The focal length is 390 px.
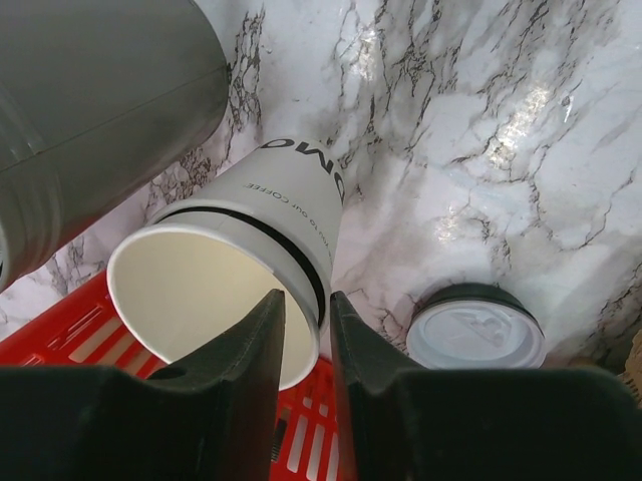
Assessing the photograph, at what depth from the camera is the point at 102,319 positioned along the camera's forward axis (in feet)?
0.86

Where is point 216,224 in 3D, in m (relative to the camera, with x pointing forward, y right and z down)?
(0.134, -0.037, -0.007)

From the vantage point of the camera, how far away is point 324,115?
230mm

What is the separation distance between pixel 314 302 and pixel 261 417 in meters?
0.07

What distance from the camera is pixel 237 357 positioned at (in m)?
0.08

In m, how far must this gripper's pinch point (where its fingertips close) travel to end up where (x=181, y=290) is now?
0.07

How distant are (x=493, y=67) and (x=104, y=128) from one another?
0.18 metres

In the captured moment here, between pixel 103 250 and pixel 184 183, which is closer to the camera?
pixel 184 183

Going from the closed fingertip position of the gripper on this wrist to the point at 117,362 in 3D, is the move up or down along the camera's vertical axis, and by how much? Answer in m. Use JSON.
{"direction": "down", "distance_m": 0.056}

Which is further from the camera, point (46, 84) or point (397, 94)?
point (397, 94)

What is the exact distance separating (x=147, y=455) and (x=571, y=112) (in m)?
0.24

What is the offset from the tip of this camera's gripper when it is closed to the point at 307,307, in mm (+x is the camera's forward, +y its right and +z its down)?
(-9, 1, 3)

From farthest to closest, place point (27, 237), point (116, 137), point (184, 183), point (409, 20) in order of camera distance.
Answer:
point (184, 183), point (409, 20), point (116, 137), point (27, 237)

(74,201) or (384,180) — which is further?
(384,180)

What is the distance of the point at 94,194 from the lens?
0.15m

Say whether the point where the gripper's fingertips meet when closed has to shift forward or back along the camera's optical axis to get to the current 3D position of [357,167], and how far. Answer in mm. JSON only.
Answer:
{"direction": "forward", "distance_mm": 96}

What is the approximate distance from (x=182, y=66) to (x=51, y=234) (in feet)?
0.34

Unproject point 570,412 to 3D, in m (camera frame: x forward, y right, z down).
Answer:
(0.031, 0.020, 0.014)

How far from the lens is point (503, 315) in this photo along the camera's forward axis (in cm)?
27.1

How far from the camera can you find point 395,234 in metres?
0.27

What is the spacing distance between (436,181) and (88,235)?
0.29 metres

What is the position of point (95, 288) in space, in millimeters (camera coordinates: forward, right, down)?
(277, -162, 30)

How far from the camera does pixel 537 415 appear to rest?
3.1 cm

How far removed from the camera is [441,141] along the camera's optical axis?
0.22 m

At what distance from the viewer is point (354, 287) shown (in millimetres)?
301

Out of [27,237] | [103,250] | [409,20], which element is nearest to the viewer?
[27,237]

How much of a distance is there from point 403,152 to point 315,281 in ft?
0.39
